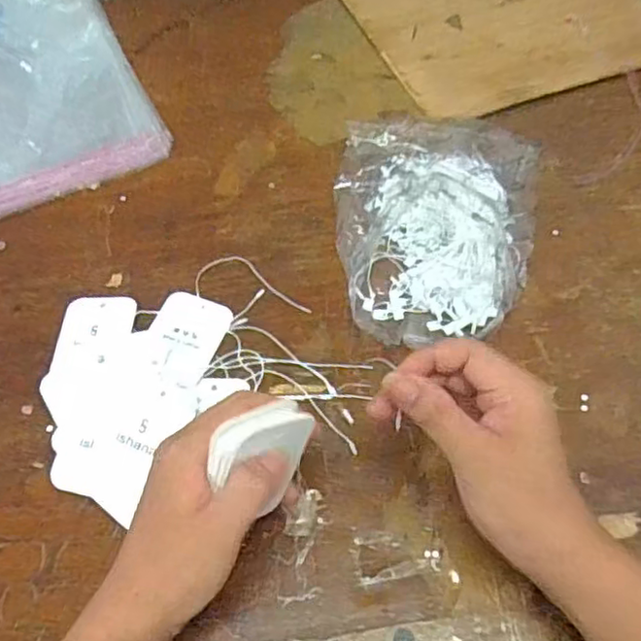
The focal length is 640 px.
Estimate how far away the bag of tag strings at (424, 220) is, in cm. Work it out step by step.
Endpoints: (415, 119), (415, 347)
Real span ≈ 17.0 cm
Span in pixels = 347 − 119 = 228 px
Distance = focal length × real span ÷ span in pixels = 640 × 17.0 ÷ 228 = 47.7 cm
